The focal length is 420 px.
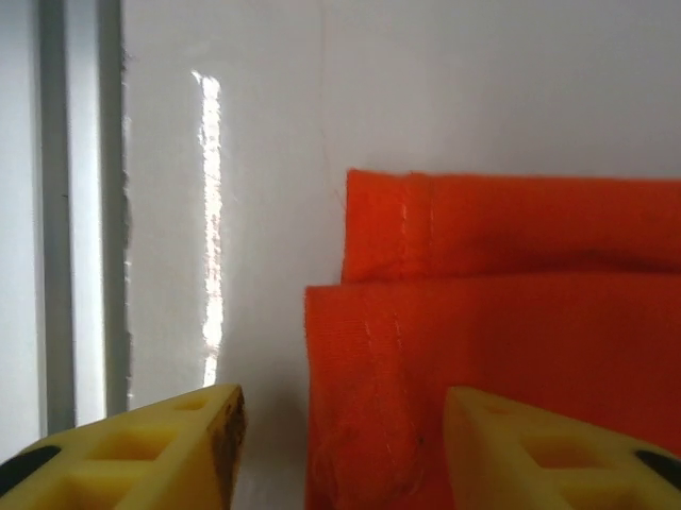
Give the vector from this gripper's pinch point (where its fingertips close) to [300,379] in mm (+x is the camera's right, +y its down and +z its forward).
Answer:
(-11, -1, 16)

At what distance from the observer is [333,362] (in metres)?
0.09

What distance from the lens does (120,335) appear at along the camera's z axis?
11.2 cm

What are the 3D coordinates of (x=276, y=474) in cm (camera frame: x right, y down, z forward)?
(-1.6, 5.8, 11.0)

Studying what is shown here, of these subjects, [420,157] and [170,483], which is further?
[420,157]

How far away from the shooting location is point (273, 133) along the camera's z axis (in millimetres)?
110

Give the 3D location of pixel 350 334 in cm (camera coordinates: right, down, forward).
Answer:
(0.3, 1.8, 9.3)

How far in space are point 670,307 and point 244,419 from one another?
0.335 ft

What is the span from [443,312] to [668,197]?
0.202 ft

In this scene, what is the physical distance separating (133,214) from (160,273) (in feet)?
0.06

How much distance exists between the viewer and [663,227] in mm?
98

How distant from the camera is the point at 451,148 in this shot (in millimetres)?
108

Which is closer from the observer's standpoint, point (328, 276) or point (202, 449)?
point (202, 449)

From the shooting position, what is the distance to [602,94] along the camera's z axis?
106mm

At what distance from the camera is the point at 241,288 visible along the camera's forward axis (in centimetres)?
11.0

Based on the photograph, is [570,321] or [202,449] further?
[570,321]

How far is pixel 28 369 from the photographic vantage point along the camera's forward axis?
11.1 centimetres

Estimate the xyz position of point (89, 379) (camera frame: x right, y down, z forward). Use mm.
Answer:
(-67, 34, 111)

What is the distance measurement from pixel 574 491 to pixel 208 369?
8.6cm

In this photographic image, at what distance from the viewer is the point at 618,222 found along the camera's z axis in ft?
0.32

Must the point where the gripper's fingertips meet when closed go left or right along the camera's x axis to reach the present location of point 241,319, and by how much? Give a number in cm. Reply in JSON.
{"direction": "left", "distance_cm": 2.7}

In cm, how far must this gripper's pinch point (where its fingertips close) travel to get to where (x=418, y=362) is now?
1.9

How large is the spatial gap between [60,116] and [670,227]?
0.518 feet

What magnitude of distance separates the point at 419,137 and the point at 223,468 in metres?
0.09

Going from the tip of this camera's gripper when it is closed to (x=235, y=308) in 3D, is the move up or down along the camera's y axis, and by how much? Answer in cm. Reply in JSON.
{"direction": "up", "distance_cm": 1.9}
